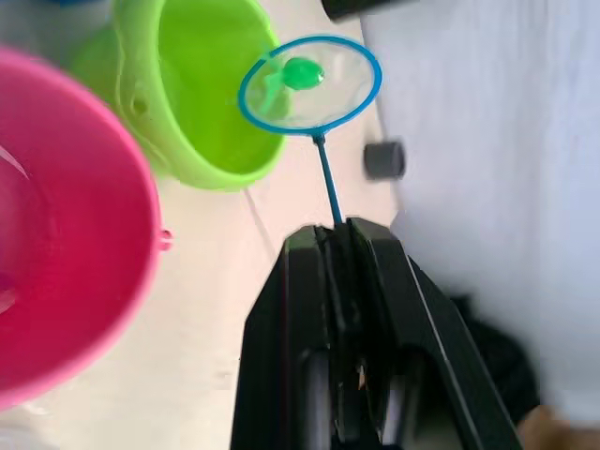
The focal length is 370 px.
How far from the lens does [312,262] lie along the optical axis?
68mm

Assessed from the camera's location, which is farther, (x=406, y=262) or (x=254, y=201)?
(x=254, y=201)

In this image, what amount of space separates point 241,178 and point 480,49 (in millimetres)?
502

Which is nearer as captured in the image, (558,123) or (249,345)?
(249,345)

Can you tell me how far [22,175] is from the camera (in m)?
0.173

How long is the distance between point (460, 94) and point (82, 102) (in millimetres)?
585

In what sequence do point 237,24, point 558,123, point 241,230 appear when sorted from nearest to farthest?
point 237,24 < point 241,230 < point 558,123

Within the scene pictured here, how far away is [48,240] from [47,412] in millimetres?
99

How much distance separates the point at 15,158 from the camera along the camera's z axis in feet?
0.546

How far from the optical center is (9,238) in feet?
0.573

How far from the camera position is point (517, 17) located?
49.5 cm

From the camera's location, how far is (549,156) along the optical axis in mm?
577

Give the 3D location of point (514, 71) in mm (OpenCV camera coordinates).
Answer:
(316, -223, 533)

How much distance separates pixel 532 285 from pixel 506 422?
2.749 ft

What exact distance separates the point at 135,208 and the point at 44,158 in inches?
1.87

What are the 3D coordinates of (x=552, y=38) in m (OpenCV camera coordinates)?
(0.345, -0.252, 0.493)

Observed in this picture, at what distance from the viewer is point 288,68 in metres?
0.202

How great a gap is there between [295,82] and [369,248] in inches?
6.08

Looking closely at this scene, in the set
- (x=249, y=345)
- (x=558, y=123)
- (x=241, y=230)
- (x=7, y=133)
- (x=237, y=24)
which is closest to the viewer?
(x=249, y=345)

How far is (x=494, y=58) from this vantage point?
21.03 inches

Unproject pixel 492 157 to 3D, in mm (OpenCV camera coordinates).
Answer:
(327, -112, 617)

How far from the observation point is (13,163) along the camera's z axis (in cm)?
16.8

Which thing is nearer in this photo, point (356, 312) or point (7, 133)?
point (356, 312)
